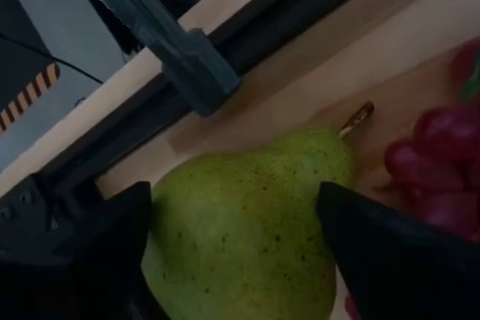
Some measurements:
Input: fingertips—the green pear at pixel (242, 222) distance (inches)?
Output: 0.7 inches
